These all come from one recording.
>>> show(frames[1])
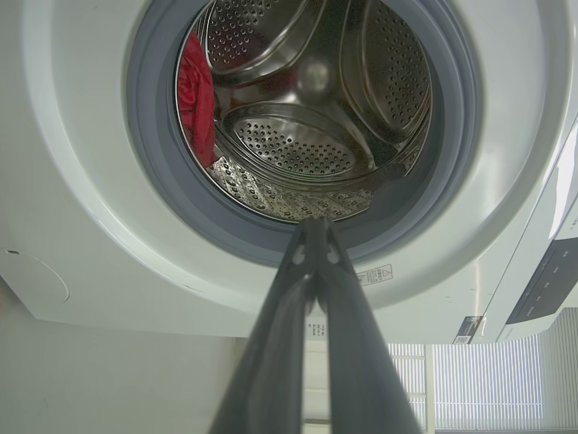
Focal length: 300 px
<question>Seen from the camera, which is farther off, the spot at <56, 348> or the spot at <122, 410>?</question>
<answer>spot at <122, 410></answer>
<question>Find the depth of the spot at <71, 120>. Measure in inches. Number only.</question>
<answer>12.6</answer>
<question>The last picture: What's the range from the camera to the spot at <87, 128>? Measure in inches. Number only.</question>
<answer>12.7</answer>
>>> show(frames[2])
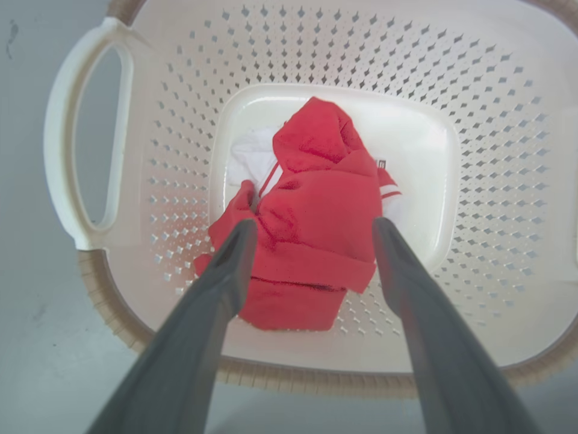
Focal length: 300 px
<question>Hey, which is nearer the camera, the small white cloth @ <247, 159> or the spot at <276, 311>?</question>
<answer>spot at <276, 311></answer>
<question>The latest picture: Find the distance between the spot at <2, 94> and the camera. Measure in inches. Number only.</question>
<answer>13.7</answer>
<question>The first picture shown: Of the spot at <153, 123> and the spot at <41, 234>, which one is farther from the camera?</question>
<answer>spot at <41, 234></answer>
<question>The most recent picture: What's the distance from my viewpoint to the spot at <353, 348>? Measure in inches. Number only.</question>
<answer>7.8</answer>
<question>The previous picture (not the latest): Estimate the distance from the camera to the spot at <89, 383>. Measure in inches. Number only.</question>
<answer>26.8</answer>
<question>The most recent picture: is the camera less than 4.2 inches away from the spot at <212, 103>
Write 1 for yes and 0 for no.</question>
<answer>0</answer>
